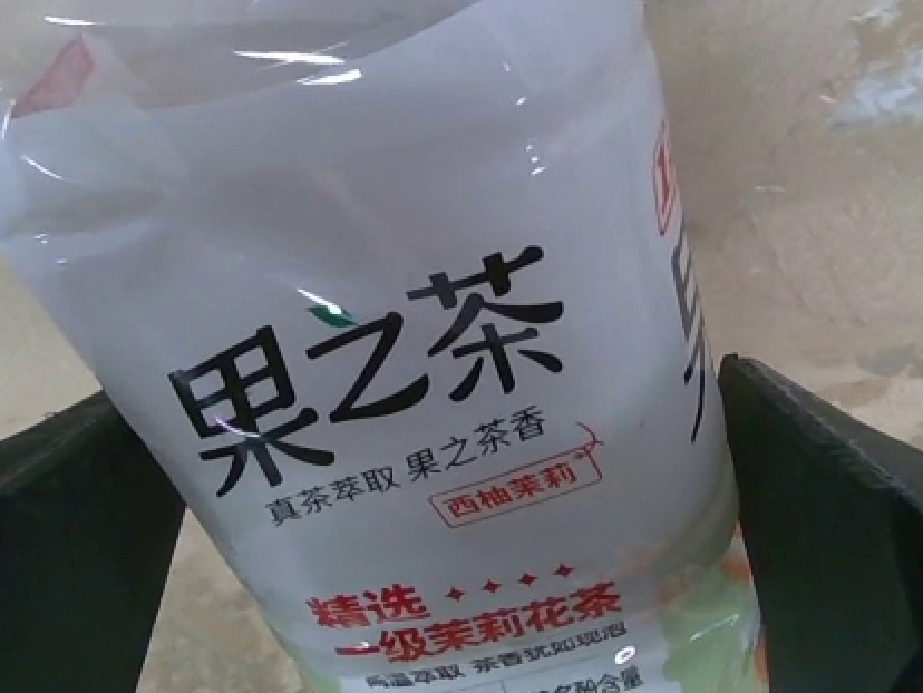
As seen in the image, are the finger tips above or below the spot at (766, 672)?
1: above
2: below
1
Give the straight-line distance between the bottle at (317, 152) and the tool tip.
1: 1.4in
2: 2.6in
2
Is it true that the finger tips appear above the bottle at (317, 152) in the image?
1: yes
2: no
2
